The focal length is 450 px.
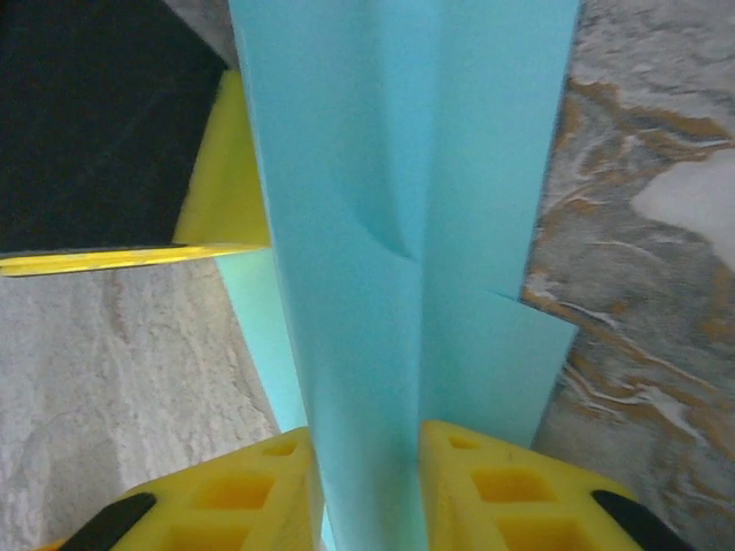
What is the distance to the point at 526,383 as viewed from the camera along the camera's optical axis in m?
0.088

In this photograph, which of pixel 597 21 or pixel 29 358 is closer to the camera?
pixel 597 21

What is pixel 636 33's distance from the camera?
89mm

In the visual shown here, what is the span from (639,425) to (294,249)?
0.080 m

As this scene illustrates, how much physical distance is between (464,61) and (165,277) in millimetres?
110

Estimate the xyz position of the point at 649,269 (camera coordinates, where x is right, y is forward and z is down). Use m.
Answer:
(0.052, 0.082, -0.001)

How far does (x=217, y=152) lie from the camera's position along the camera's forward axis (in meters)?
0.082

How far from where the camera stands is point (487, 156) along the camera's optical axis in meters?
0.096

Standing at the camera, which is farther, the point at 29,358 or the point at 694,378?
the point at 29,358

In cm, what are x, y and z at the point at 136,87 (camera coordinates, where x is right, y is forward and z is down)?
(-3.9, 7.4, -3.1)

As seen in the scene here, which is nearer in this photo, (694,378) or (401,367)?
(694,378)

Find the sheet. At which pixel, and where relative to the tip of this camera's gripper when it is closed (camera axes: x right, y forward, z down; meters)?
(391, 172), offset (0.004, 0.012, -0.060)

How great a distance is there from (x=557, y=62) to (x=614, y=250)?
1.65 inches

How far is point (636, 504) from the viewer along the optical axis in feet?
0.197

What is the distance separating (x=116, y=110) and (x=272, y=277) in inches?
2.24

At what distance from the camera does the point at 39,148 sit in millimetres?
66

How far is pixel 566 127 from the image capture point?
92mm

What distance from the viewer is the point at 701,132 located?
0.081m
